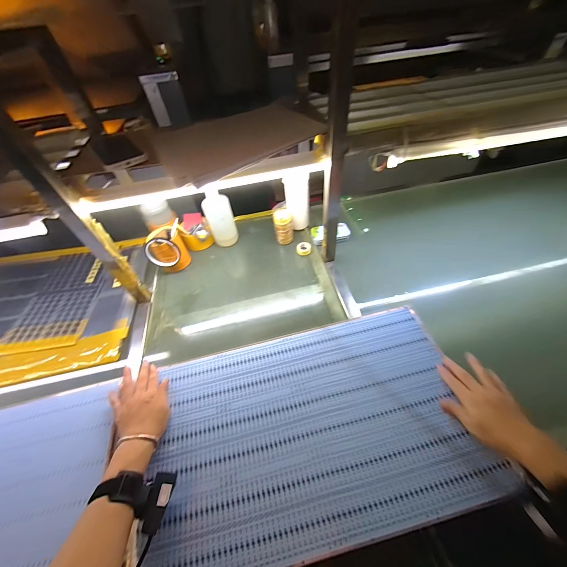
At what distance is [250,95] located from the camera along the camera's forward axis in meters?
2.172

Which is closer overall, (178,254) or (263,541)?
(263,541)

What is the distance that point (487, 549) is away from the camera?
655mm

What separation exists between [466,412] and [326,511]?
276 mm

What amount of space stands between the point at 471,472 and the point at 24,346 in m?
0.910

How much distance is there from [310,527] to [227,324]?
21.92 inches

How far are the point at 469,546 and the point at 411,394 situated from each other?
598 mm

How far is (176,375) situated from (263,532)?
303 millimetres

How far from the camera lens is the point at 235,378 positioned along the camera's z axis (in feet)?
1.701

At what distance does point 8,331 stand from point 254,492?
0.678 meters

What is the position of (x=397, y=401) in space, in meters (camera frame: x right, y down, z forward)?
(0.210, 0.217, 0.469)

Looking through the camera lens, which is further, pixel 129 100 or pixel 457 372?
pixel 129 100

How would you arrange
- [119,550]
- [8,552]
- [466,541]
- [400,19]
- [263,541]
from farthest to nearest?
[400,19] → [466,541] → [8,552] → [263,541] → [119,550]

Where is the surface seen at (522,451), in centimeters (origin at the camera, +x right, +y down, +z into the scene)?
(33.1, 23.4, 35.3)

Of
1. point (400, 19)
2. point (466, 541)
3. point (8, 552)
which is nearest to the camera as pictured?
point (8, 552)

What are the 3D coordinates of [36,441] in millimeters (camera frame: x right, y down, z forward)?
(-473, 303, 487)

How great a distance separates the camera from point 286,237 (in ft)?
2.403

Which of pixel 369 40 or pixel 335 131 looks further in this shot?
pixel 369 40

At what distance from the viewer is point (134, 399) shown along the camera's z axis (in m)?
0.460

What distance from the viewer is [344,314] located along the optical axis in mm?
599

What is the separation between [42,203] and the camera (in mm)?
435

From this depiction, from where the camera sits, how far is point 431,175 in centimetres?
193.9

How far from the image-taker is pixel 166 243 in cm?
65.0
